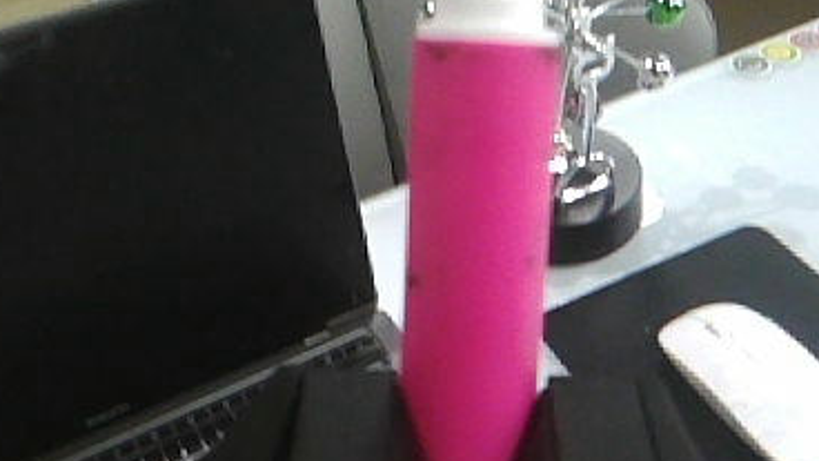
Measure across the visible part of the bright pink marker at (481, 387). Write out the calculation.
Actual span ≈ 1.3 cm
Edges: (403, 383), (534, 391)
Span in pixels = √((534 - 403)² + (391 - 383)²) = 131 px
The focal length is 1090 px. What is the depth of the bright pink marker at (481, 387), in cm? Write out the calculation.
Depth = focal length · actual span / span in pixels = 1090 · 1.3 / 131 = 10.8 cm
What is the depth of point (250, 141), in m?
0.531
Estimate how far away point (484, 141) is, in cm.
10.0
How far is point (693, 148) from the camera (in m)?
0.730
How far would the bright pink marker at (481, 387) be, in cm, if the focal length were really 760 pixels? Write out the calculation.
Depth = focal length · actual span / span in pixels = 760 · 1.3 / 131 = 7.5 cm
